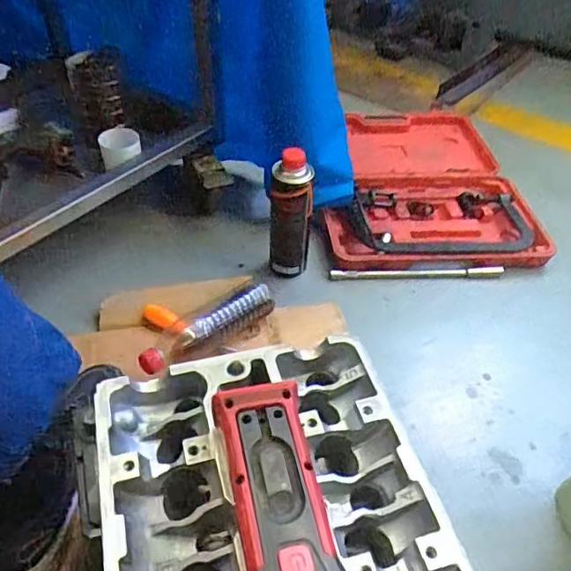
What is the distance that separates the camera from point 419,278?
0.948 metres

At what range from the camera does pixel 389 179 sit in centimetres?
115.0

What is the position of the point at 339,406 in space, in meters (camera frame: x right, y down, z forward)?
(0.039, 0.087, 0.388)

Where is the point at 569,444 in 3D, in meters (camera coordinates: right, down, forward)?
(0.382, 0.214, 0.722)

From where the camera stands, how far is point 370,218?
1.013 meters

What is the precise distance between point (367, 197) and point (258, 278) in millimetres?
293

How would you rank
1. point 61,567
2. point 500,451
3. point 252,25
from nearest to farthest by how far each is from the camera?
point 61,567, point 252,25, point 500,451

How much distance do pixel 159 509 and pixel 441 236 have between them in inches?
32.32

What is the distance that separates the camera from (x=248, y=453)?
300mm

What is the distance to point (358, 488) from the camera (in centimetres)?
35.7

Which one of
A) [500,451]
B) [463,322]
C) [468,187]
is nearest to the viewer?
[500,451]

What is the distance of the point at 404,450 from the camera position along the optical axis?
1.127 feet

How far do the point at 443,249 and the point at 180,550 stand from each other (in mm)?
795

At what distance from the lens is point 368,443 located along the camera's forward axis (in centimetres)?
36.2

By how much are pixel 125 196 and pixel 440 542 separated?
725 millimetres

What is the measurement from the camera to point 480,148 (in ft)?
4.143

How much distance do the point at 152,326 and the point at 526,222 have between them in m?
0.731

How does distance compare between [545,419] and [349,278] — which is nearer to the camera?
[545,419]

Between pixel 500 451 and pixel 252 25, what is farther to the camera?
pixel 500 451

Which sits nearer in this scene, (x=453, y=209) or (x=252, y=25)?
(x=252, y=25)

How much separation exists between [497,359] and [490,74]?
4.086ft

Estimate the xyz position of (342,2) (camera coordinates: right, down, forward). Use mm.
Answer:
(190, -945, 1791)

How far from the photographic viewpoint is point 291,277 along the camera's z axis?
3.049 feet
